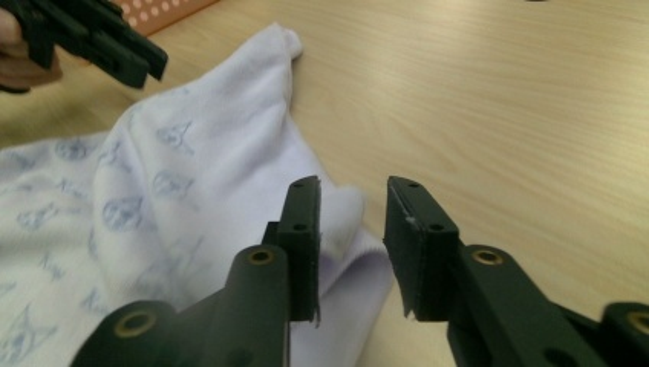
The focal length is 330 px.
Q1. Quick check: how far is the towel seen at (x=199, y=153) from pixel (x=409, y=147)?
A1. About 14.3 cm

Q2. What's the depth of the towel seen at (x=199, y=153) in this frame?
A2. About 22.1 cm

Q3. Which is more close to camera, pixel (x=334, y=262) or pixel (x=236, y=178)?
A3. Pixel (x=334, y=262)

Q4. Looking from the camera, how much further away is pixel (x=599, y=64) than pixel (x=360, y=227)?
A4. About 7.3 cm

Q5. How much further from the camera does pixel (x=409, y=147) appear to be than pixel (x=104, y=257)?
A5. About 5.5 cm

